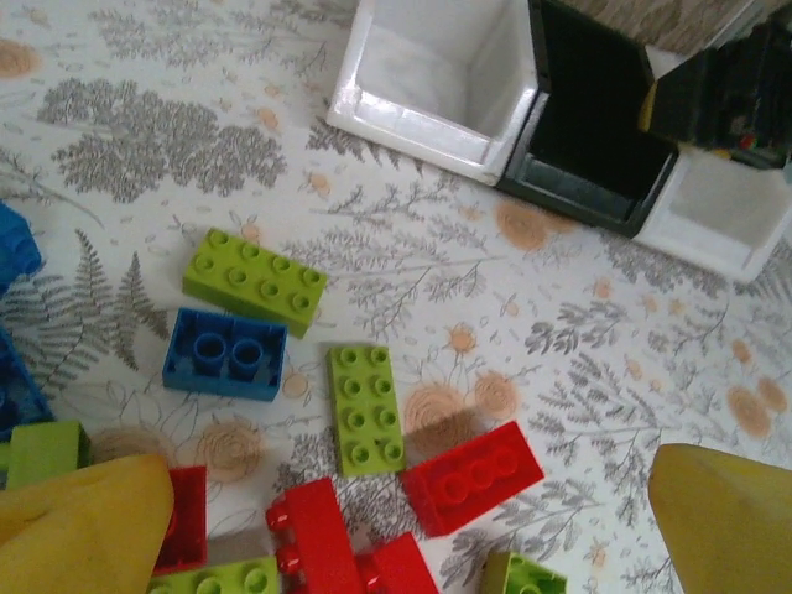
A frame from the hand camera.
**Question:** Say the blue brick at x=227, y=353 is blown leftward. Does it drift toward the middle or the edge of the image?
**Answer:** the edge

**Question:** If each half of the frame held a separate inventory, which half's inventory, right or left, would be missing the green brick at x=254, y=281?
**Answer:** right

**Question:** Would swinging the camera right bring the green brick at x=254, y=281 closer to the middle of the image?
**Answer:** no

